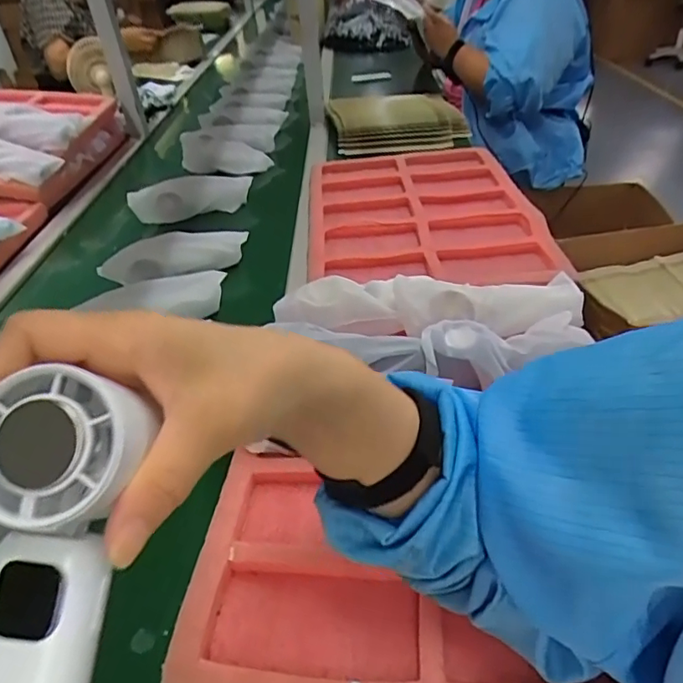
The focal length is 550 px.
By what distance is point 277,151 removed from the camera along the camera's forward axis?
1.233 m

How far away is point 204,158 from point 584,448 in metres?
0.958

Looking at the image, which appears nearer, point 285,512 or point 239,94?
point 285,512

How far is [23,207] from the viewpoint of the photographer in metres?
0.933

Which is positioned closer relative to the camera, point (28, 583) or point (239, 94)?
point (28, 583)

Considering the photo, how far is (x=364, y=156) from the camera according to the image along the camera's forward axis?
1.031m

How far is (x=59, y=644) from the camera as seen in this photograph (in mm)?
181

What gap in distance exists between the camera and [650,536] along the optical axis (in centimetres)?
22.7

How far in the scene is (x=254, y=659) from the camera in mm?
362

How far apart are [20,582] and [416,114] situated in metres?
1.037

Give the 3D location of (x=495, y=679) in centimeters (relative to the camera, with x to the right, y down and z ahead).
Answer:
(9.7, 21.1, 34.2)

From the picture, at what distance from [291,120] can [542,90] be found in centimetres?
60.9

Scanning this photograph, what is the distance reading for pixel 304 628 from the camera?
37.3cm

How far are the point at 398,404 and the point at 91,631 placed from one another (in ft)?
0.581

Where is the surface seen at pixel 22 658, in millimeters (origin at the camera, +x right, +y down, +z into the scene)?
(-103, 102, 177)

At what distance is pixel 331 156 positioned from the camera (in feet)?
3.415

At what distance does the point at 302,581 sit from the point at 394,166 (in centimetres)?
76.6

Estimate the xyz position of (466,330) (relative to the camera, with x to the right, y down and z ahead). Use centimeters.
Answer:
(11.8, -1.1, 51.6)

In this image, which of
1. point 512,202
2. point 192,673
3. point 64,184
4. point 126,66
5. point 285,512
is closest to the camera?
point 192,673

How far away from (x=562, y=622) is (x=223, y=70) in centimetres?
234.2

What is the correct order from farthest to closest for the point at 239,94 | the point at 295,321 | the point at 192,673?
the point at 239,94 → the point at 295,321 → the point at 192,673

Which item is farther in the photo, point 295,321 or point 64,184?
point 64,184

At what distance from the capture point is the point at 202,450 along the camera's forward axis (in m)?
0.203
